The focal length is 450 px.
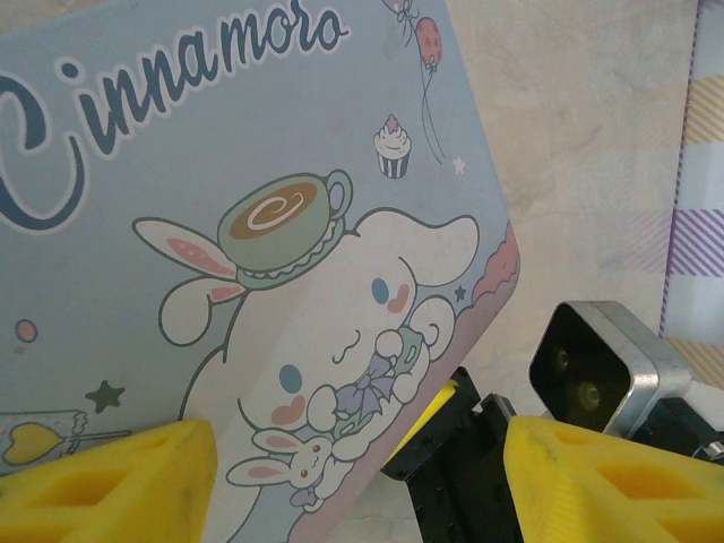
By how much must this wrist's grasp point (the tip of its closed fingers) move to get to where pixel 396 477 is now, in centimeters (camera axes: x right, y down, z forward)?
(1.8, 6.1, 11.4)

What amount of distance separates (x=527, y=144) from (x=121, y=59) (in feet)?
0.94

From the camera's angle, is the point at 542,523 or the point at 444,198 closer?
the point at 542,523

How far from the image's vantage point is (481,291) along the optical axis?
15.3cm

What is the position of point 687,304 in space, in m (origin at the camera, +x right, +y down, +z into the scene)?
(0.443, 0.043, 0.587)

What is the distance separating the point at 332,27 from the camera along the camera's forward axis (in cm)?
10.5

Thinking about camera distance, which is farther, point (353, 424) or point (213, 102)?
point (353, 424)

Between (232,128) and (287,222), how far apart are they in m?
0.02

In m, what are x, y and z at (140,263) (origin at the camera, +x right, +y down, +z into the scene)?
(-0.040, -0.002, 0.082)

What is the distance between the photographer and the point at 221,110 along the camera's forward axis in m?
0.09

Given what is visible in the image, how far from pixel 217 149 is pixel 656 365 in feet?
0.45

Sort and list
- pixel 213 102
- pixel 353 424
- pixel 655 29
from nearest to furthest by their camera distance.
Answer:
pixel 213 102
pixel 353 424
pixel 655 29

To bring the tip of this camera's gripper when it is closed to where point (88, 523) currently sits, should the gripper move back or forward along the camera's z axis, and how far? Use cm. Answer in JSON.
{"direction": "back", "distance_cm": 3.7}

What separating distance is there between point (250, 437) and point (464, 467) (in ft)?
0.40

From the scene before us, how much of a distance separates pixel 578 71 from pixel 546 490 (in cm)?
36.6

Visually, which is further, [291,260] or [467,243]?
[467,243]

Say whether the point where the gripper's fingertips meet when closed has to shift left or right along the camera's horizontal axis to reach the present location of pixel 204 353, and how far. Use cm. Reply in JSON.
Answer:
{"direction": "left", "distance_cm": 3.2}

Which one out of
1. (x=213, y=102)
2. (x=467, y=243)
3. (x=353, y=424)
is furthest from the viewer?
(x=467, y=243)

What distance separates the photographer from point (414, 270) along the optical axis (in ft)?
0.43

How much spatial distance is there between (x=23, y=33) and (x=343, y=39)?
0.07 metres

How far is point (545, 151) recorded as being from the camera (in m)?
0.33

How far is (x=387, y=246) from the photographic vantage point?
0.12 meters

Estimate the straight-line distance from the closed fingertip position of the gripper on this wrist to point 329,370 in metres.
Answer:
0.02

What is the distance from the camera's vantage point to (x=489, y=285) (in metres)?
0.16

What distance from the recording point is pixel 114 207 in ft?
0.26

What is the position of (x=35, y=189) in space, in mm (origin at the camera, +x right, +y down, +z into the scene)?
(-52, -14, 72)

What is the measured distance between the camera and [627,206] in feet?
1.45
